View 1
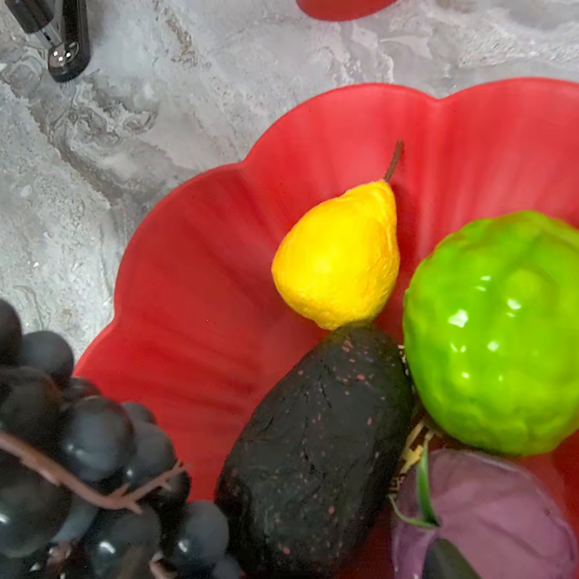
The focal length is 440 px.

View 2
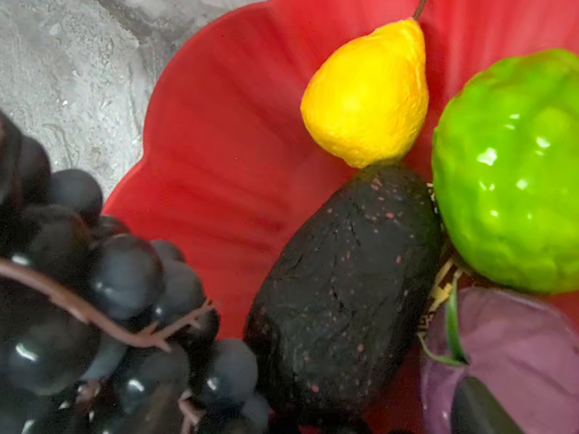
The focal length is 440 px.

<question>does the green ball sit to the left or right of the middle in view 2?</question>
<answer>Right.</answer>
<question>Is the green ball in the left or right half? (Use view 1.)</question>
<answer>Right.</answer>
